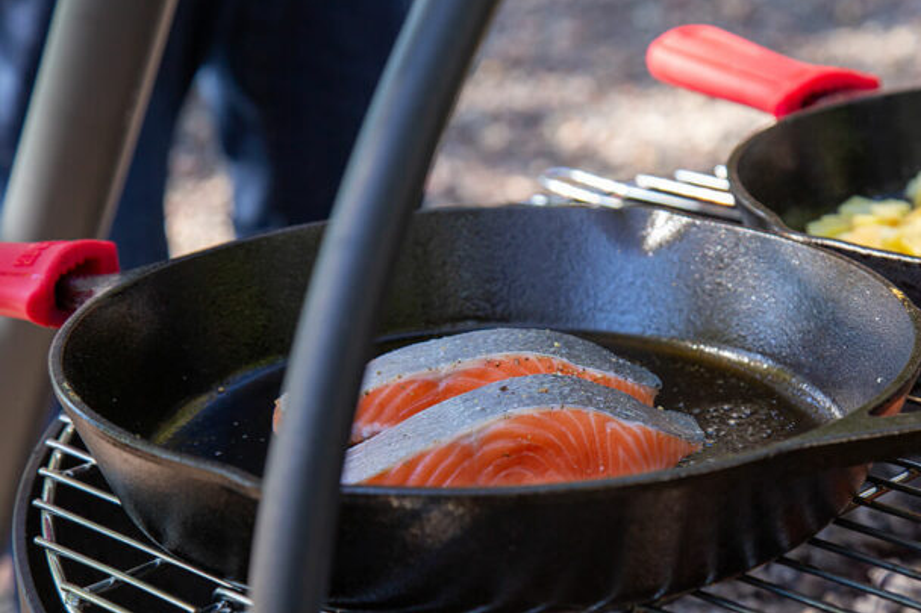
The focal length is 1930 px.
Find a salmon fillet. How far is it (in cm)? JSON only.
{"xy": [480, 367], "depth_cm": 69.0}
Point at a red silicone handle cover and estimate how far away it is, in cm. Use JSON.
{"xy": [744, 70], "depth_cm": 87.0}
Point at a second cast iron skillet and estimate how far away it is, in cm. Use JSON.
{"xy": [908, 147], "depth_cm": 90.5}
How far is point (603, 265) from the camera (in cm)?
76.5
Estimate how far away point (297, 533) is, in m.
0.467
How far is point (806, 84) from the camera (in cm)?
86.5
